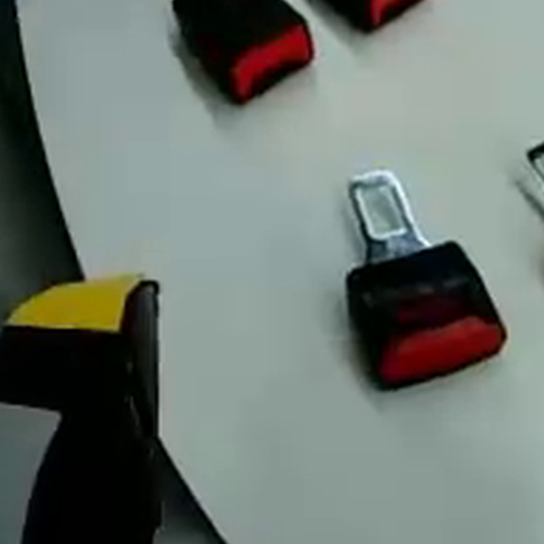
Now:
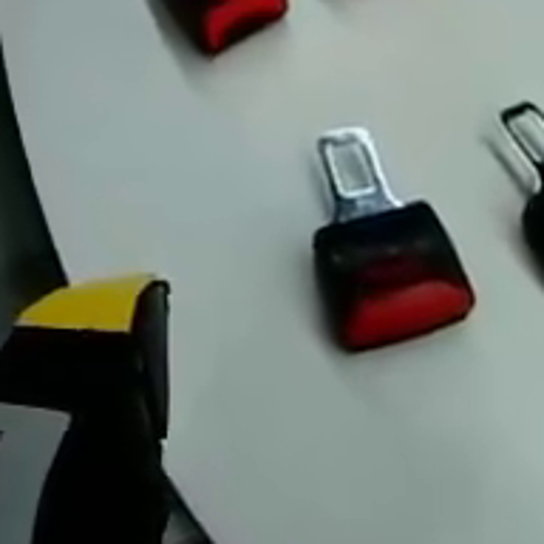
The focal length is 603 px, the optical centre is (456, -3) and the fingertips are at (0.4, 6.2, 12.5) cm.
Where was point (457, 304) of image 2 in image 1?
[490, 340]
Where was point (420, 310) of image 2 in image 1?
[453, 346]
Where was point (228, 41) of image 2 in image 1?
[256, 89]
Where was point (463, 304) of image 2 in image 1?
[495, 340]
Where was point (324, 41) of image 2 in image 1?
[350, 86]
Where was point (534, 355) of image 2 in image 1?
out of view
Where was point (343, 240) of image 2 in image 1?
[375, 281]
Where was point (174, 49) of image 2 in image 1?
[204, 98]
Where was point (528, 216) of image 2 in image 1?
out of view
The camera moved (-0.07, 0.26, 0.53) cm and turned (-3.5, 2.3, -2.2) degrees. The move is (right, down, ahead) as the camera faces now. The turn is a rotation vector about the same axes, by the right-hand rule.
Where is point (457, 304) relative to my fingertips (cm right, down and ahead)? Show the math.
Match in image 1: (490, 340)
Lens distortion: too large to triangulate
Estimated depth: about 19.5 cm
Right of the camera: about 0.1 cm
Down from the camera: about 11.0 cm
Offset = (right, down, depth) - fingertips = (0.1, 11.0, 19.5) - (0.4, 6.2, 12.5) = (-0.3, 4.8, 7.0) cm
Between the fingers? no
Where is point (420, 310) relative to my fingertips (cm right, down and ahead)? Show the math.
Match in image 1: (453, 346)
Lens distortion: too large to triangulate
Estimated depth: about 19.0 cm
Right of the camera: about -1.2 cm
Down from the camera: about 10.9 cm
Offset = (right, down, depth) - fingertips = (-1.2, 10.9, 19.0) - (0.4, 6.2, 12.5) = (-1.6, 4.7, 6.5) cm
Between the fingers? no
